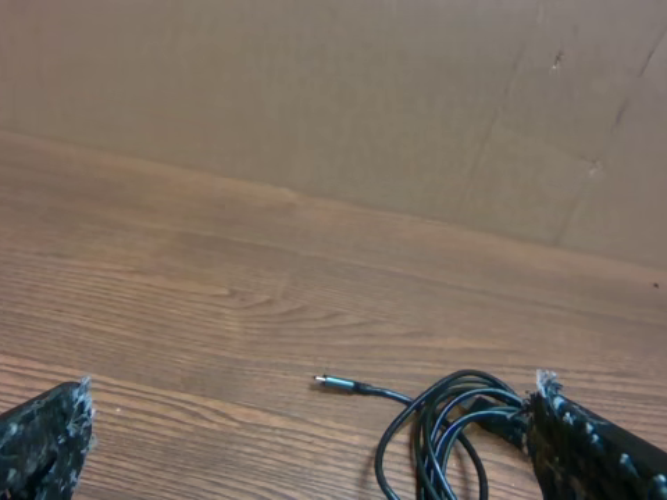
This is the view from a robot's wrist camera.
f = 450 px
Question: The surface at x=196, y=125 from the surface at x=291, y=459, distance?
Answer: about 45.9 centimeters

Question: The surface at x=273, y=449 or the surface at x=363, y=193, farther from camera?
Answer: the surface at x=363, y=193

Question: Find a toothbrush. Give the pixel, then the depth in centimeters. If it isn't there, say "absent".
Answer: absent

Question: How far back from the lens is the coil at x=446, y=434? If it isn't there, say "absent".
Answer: about 29.0 centimeters

